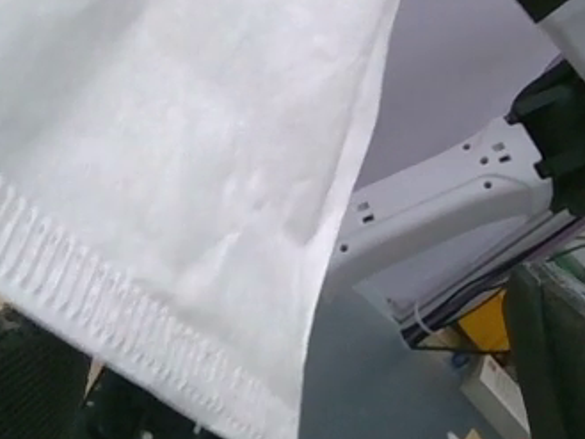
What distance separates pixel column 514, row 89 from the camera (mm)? Roughly 753 millimetres from the viewpoint.
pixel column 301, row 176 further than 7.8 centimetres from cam Yes
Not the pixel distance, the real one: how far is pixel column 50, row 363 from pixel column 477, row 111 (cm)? Around 69.1 centimetres, point to point.
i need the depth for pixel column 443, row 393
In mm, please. Pixel column 443, row 393 sits about 889 millimetres away.
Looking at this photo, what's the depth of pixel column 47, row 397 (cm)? It's 13.7 centimetres away.
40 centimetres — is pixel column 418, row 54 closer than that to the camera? No
